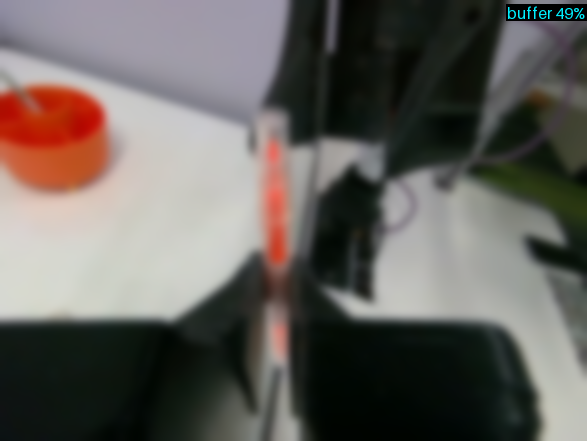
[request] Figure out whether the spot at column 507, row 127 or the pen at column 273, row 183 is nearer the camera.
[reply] the pen at column 273, row 183
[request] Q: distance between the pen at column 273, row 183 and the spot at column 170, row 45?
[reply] approx. 29.0 inches
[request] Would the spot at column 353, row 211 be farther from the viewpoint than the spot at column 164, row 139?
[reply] no
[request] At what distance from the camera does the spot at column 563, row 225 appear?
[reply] approx. 96.7 inches
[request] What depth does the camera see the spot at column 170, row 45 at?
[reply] approx. 28.1 inches
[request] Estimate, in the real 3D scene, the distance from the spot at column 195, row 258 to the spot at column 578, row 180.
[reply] approx. 139.1 inches
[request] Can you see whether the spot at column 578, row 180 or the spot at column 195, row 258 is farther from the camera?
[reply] the spot at column 578, row 180
